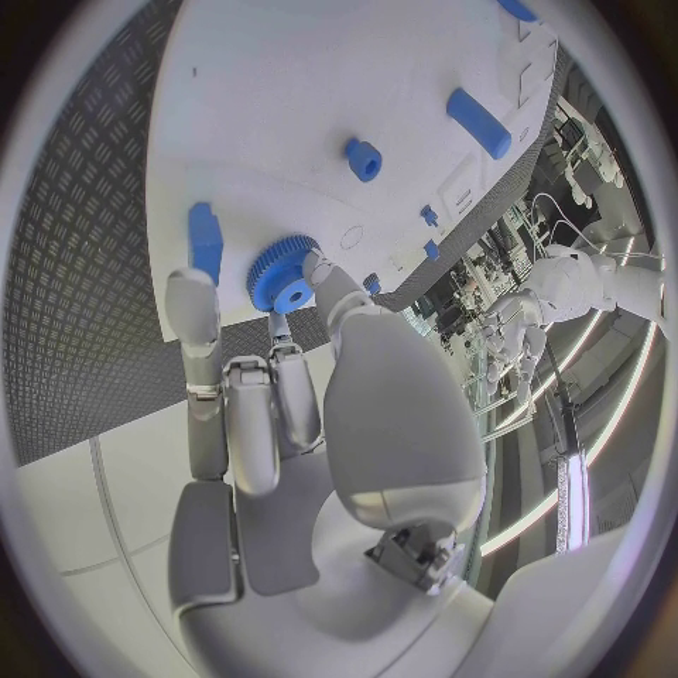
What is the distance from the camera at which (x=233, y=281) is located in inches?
4.61

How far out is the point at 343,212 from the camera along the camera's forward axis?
12.5 cm

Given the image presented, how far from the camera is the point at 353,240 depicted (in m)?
0.16

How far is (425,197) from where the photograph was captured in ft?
0.53

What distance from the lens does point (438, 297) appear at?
5.641 feet

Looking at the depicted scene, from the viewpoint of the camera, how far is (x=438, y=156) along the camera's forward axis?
0.12m

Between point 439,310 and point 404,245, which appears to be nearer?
point 404,245

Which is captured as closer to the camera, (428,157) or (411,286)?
(428,157)

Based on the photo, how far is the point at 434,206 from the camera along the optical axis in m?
0.19

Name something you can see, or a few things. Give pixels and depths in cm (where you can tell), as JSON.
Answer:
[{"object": "board", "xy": [283, 85]}, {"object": "gear", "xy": [281, 277], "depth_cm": 12.0}]

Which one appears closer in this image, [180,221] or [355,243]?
[180,221]

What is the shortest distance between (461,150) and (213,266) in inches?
8.28

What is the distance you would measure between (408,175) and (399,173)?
15 mm

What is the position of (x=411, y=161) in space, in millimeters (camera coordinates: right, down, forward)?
(56, -103, 109)

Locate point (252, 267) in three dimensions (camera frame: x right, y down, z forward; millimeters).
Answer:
(-53, -38, 116)

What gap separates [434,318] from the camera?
1.86 metres

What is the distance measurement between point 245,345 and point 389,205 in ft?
0.62

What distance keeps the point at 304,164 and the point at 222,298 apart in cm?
9.2
